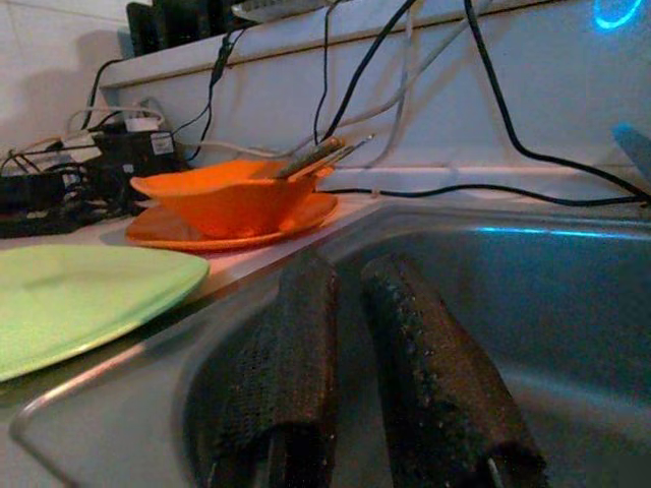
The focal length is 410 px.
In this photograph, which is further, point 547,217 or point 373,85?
point 373,85

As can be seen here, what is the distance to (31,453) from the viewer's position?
152 millimetres

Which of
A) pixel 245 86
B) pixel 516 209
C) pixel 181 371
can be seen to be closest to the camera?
pixel 181 371

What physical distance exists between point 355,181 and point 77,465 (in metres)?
0.451

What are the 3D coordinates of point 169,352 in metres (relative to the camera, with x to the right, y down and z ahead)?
(-0.081, 0.058, 0.213)

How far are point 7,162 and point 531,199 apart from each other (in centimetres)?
81.0

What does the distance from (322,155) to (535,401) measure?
301 mm

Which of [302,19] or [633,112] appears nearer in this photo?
[633,112]

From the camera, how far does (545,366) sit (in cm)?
38.5

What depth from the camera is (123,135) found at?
0.649 metres

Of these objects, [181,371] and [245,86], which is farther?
[245,86]

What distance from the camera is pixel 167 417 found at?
16.7 cm

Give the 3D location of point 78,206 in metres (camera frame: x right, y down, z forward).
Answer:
(-0.317, -0.044, 0.526)

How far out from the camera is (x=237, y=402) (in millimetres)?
62

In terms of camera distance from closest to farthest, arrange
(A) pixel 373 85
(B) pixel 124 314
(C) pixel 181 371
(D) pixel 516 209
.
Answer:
(C) pixel 181 371
(B) pixel 124 314
(D) pixel 516 209
(A) pixel 373 85

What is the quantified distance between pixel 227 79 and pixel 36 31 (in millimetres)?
386

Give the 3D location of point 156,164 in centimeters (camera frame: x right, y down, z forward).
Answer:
(-27.5, -12.5, 66.7)

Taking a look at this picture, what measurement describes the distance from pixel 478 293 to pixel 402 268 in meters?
0.336

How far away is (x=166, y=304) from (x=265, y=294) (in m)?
0.067

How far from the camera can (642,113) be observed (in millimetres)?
377

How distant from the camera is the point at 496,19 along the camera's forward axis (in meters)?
0.408

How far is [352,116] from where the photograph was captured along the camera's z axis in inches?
20.47

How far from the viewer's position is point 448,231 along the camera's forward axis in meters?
0.397
